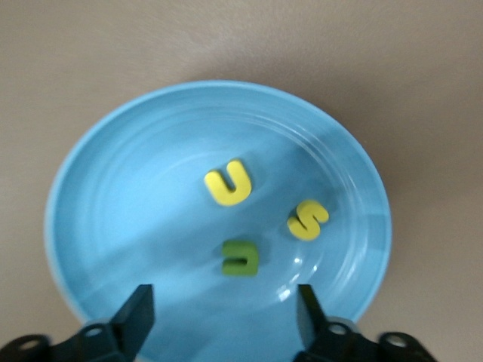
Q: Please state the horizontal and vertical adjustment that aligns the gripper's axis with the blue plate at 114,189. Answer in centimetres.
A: left by 6.5 cm, up by 5.9 cm
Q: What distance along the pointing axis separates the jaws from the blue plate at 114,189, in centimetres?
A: about 1.0 cm
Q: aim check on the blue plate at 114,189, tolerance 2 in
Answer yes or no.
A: no
